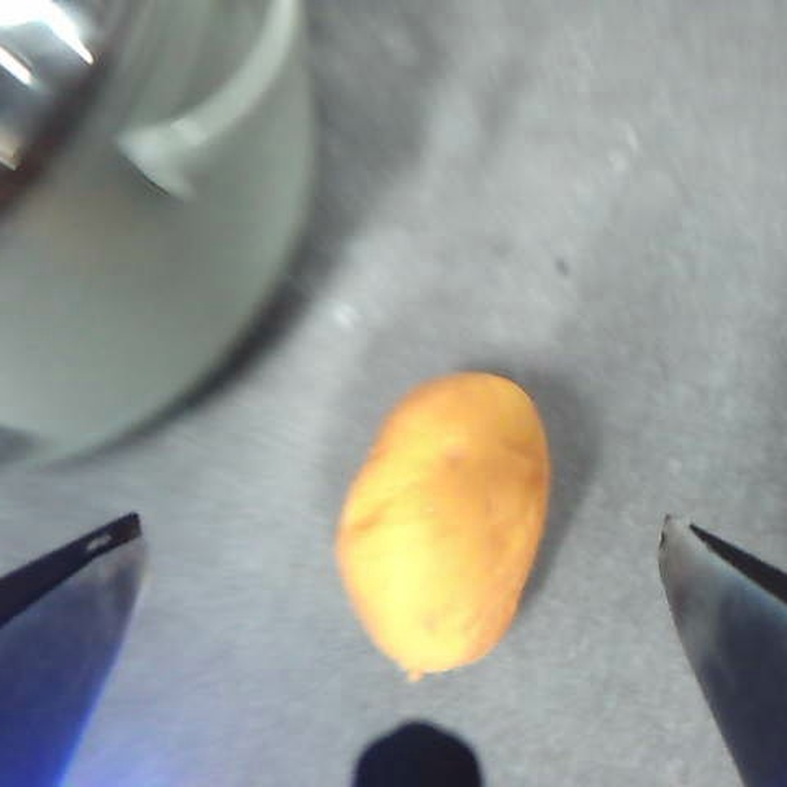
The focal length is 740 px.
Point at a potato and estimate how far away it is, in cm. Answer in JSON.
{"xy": [446, 500], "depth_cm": 21.0}
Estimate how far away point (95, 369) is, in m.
0.23
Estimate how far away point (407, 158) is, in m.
0.31
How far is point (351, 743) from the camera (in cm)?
25.7
